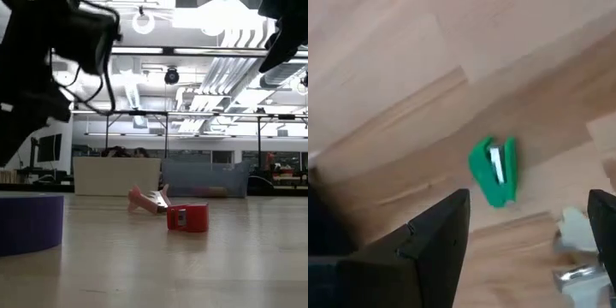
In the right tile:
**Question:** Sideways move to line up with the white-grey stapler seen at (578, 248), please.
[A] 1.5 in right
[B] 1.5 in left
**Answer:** [A] 1.5 in right

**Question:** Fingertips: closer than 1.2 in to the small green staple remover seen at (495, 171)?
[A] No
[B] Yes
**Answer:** [A] No

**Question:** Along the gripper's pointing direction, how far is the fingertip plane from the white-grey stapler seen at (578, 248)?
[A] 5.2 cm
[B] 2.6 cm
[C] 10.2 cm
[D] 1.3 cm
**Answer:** [A] 5.2 cm

